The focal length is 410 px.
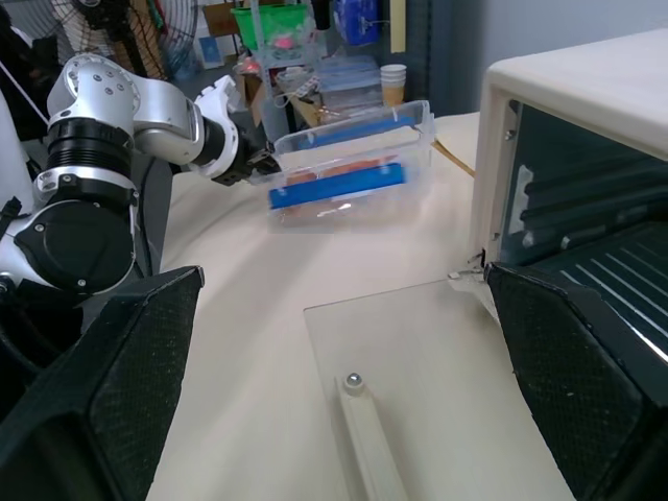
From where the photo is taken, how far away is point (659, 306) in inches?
10.25

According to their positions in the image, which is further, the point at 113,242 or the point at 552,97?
the point at 113,242

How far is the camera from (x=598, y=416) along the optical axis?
0.206ft

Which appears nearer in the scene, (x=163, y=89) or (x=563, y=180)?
(x=563, y=180)

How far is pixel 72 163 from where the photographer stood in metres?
0.30

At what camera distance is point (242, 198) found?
53.9 centimetres

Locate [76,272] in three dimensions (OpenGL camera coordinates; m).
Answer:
(-0.161, -0.015, -0.262)

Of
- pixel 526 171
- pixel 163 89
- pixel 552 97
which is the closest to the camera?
pixel 552 97

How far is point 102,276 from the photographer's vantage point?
0.28 m

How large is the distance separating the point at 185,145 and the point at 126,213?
10.1 centimetres

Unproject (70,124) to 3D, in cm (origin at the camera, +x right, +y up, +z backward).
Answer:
(-19.4, 9.4, -30.7)

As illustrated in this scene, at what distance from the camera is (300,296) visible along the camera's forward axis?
15.24 inches

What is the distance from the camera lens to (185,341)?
88 millimetres

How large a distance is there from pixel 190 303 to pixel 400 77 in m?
0.92

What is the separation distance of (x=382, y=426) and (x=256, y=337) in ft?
0.45

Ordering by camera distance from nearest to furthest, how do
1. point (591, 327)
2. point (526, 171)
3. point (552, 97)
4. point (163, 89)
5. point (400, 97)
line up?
point (591, 327) → point (552, 97) → point (526, 171) → point (163, 89) → point (400, 97)

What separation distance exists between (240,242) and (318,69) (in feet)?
2.82

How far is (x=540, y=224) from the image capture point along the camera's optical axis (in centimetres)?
29.7

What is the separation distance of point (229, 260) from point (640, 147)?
14.45 inches

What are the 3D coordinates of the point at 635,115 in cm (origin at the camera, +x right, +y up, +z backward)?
(12.6, 5.5, -16.6)

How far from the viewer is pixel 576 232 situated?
12.17 inches

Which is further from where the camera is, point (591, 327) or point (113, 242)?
point (113, 242)

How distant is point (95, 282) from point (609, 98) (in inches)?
11.98
